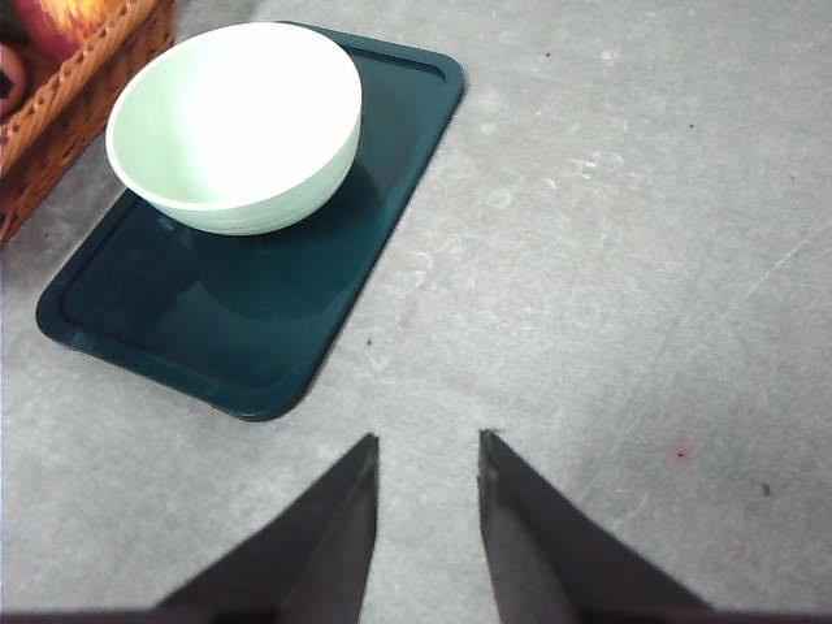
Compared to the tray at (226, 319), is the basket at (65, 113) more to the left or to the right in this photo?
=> left
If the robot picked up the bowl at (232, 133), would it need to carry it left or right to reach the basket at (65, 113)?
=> left
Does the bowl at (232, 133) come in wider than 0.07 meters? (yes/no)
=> Yes.
